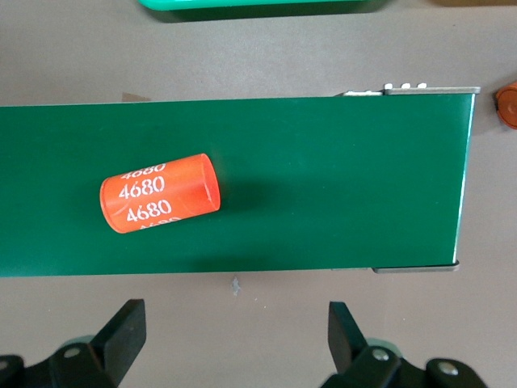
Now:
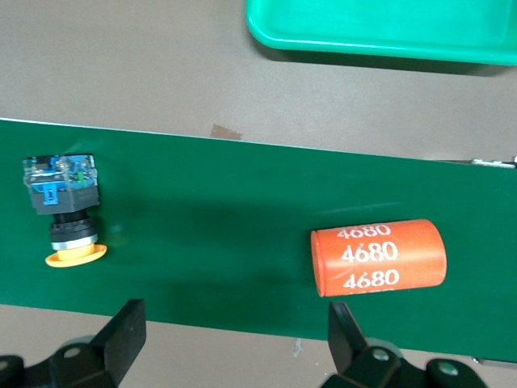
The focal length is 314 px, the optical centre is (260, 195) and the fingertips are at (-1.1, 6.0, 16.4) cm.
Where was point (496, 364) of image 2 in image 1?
[388, 271]
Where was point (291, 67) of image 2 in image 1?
[184, 27]
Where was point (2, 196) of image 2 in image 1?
out of view
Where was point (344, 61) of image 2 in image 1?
[232, 14]
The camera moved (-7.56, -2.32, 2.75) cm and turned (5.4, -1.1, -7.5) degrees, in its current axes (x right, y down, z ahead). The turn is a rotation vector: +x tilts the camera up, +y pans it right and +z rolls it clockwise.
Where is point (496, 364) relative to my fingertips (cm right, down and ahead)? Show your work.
Same point in image 1: (388, 271)
Lens distortion: small
With the camera's turn undone = (388, 271) rotated by (-5.4, 1.1, 7.5) degrees = (386, 321)
Disparity in x = 386 - 496 = -110 px
Pixels from centre = 386 - 260 = 126 px
Depth = (focal length × move right - pixels from centre × move ahead) / disparity = (314 × (-7.56) - 126 × 2.75) / (-110) = (-2373.84 - 346.5) / (-110) = -2720.34 / (-110) = 24.7 cm
Right of the camera ≈ 18.8 cm
Down from the camera ≈ 13.5 cm
From the fingertips = (right, down, depth) - fingertips = (18.8, 13.5, 24.7) - (-1.1, 6.0, 16.4) = (19.9, 7.5, 8.3) cm
Between the fingers? no
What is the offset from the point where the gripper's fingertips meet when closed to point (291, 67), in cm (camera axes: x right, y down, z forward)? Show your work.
Same point in image 1: (184, 27)
Lens distortion: small
With the camera's turn undone = (184, 27) rotated by (-5.4, 1.1, 7.5) degrees = (213, 56)
Disparity in x = 213 - 291 = -78 px
Pixels from centre = 213 - 260 = -47 px
Depth = (focal length × move right - pixels from centre × move ahead) / disparity = (314 × (-7.56) - (-47) × 2.75) / (-78) = (-2373.84 - (-129.25)) / (-78) = -2244.59 / (-78) = 28.8 cm
Right of the camera = (x - centre x) × depth / focal length = (291 - 260) × 28.8 / 314 = 2.8 cm
Down from the camera = (y - centre y) × depth / focal length = (67 - 195) × 28.8 / 314 = -11.7 cm
From the fingertips = (right, down, depth) - fingertips = (2.8, -11.7, 28.8) - (-1.1, 6.0, 16.4) = (3.9, -17.7, 12.4) cm
Between the fingers? no
